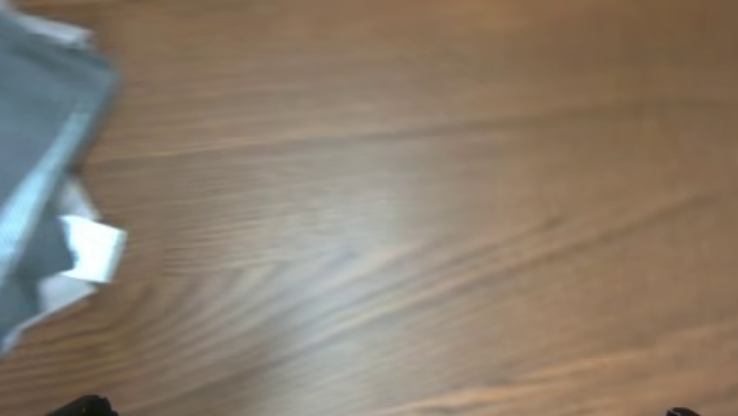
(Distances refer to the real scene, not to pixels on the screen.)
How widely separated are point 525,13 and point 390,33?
0.13m

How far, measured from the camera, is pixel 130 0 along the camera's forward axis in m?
0.43

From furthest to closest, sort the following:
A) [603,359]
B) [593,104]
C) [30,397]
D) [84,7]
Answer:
[593,104], [603,359], [84,7], [30,397]

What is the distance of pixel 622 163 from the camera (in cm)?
50.2

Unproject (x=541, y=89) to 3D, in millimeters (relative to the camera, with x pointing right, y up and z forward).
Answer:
(153, 105, 497)

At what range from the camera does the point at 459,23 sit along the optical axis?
1.610 ft

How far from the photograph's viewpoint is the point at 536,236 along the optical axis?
0.47m

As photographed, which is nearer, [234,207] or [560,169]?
[234,207]

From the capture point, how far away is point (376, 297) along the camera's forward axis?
42.6 centimetres

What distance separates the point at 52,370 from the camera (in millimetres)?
366

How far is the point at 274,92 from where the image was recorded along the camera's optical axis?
1.441 feet

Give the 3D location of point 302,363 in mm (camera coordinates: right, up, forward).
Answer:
(-48, -112, 404)

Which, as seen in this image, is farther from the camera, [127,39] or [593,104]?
[593,104]

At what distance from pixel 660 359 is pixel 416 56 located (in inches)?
13.17

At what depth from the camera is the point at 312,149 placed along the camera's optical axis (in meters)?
0.44

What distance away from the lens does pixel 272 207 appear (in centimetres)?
42.1

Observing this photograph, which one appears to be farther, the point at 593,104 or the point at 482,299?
the point at 593,104

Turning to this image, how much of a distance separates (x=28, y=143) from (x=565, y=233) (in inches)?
15.49

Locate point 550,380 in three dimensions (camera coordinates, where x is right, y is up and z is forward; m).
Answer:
(0.147, -0.140, 0.445)

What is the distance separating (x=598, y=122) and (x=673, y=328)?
7.67 inches

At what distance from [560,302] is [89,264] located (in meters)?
0.35

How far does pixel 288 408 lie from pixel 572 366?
232mm

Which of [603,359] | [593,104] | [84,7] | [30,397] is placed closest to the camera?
[30,397]
